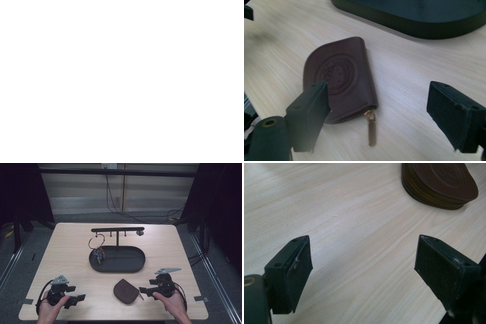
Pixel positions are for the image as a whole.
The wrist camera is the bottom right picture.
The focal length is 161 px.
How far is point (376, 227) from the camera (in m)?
0.18
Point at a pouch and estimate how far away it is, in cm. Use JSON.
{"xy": [438, 180], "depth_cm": 20.7}
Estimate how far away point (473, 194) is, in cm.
21.8
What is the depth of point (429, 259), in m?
0.09
